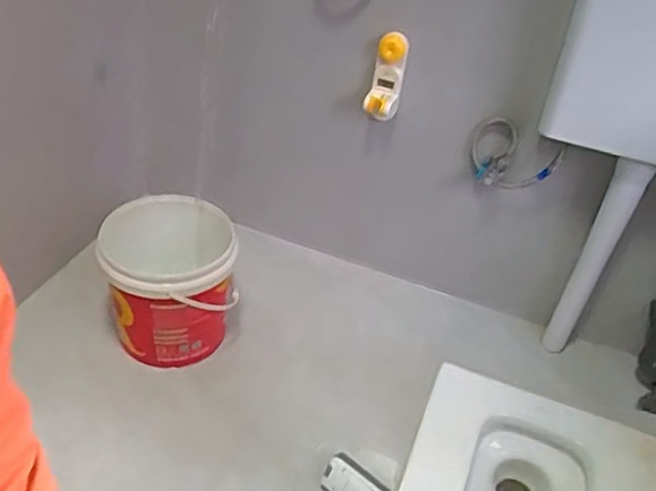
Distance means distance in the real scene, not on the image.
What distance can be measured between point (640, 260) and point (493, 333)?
35.7 cm

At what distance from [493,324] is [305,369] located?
47.2 cm

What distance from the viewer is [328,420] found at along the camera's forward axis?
1.338m

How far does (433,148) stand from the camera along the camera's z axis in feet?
4.695

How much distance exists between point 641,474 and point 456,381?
0.411 meters

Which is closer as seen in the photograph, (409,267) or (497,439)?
(497,439)

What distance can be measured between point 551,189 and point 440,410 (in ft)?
1.679

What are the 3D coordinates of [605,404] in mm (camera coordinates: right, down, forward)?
(597, 343, 1470)

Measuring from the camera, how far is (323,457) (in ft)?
4.125

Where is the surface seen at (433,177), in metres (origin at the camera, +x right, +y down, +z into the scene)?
(0.232, -0.152, 1.497)

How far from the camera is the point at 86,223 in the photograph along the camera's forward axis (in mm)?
1415

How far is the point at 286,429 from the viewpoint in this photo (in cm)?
130.2

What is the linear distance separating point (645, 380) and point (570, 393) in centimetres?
16.5

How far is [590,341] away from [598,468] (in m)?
0.317

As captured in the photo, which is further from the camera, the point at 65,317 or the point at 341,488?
the point at 65,317

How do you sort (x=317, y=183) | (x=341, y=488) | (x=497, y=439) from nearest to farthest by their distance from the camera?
(x=341, y=488), (x=497, y=439), (x=317, y=183)

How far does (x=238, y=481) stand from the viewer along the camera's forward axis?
1201 millimetres

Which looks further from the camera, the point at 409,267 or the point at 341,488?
the point at 409,267

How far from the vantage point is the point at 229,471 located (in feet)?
3.964

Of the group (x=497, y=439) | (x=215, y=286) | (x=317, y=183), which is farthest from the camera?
(x=317, y=183)

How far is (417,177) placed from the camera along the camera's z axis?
1.518 metres

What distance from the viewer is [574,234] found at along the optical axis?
1.446 metres

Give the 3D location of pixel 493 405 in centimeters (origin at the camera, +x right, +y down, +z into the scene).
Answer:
(35.3, 34.3, 144.8)
